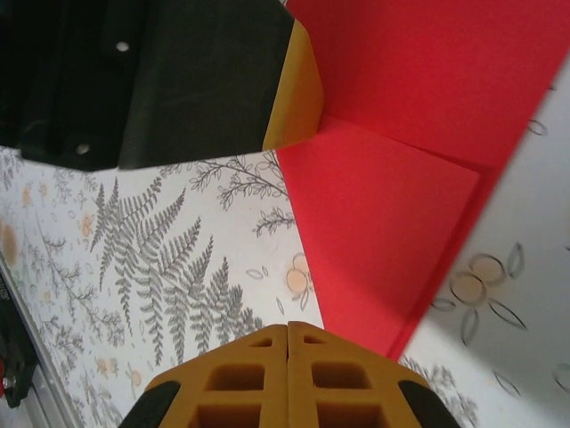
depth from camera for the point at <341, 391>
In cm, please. 6 cm
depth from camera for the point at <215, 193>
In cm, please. 17 cm
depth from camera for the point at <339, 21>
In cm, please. 12 cm
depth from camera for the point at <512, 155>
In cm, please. 10 cm
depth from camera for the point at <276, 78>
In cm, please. 9 cm
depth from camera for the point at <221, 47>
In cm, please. 8 cm
